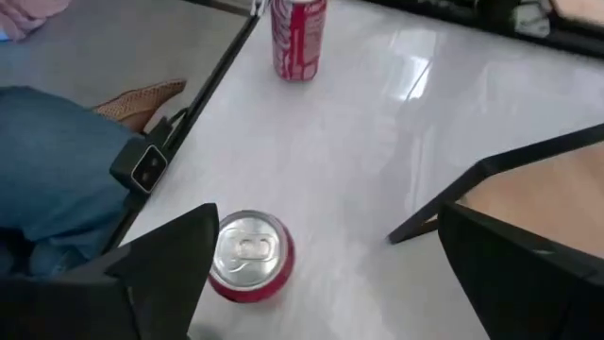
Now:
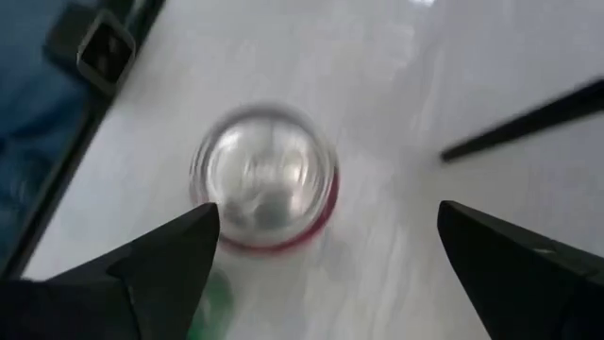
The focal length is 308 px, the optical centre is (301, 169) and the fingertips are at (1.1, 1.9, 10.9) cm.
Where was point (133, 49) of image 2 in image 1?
[166, 163]
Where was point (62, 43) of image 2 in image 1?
[122, 166]
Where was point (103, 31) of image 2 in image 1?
[149, 156]
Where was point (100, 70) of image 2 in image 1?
[143, 180]
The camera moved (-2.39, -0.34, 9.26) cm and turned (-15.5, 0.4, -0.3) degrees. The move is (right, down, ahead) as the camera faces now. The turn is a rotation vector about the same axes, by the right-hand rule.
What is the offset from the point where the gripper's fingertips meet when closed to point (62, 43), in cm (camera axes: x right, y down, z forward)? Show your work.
Same point in image 1: (122, 166)
Lens distortion: small
Corrected for the turn = (122, 166) rotated by (15.5, -0.4, 0.3) degrees = (112, 79)
Disparity in x = 112 - 62 = 50 px
Pixels from centre = 112 - 301 = -189 px
Depth = (focal length * move right - pixels from centre * move ahead) / disparity = (308 * (-2.39) - (-189) * 9.26) / 50 = (-736.12 - (-1750.14)) / 50 = 1014.02 / 50 = 20.3 cm
Right of the camera ≈ -16.0 cm
Down from the camera ≈ -8.3 cm
Offset = (right, down, depth) - fingertips = (-16.0, -8.3, 20.3) - (1.1, 1.9, 10.9) = (-17.1, -10.2, 9.4) cm
If I closed now, would that point be between the fingertips? no
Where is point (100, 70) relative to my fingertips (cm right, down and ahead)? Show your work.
Same point in image 1: (143, 180)
Lens distortion: small
Corrected for the turn = (143, 180) rotated by (15.5, -0.4, 0.3) degrees = (136, 94)
Disparity in x = 136 - 100 = 36 px
Pixels from centre = 136 - 301 = -165 px
Depth = (focal length * move right - pixels from centre * move ahead) / disparity = (308 * (-2.39) - (-165) * 9.26) / 36 = (-736.12 - (-1527.9)) / 36 = 791.78 / 36 = 22.0 cm
Right of the camera ≈ -14.5 cm
Down from the camera ≈ -7.2 cm
Offset = (right, down, depth) - fingertips = (-14.5, -7.2, 22.0) - (1.1, 1.9, 10.9) = (-15.6, -9.1, 11.1) cm
If I closed now, would that point be between the fingertips? no
